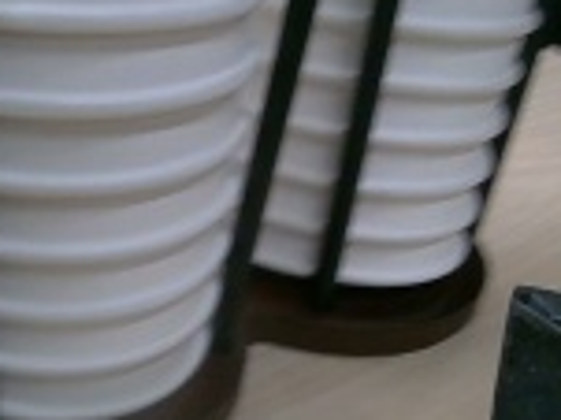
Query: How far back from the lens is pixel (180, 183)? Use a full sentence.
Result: Pixel (180, 183) has a depth from the camera of 157 mm.
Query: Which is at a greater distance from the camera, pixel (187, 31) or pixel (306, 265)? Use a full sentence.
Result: Of the pair pixel (187, 31) and pixel (306, 265), the one farther out is pixel (306, 265).
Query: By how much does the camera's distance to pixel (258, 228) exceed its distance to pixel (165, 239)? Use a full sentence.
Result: Along the viewing axis, pixel (258, 228) lies beyond pixel (165, 239) by 32 mm.
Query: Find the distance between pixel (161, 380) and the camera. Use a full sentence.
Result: From the viewpoint of this photo, pixel (161, 380) is 181 mm away.
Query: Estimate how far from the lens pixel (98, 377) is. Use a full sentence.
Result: Pixel (98, 377) appears at a camera distance of 167 mm.
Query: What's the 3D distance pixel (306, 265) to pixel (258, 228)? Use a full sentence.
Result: The real-world distance between pixel (306, 265) and pixel (258, 228) is approximately 40 mm.
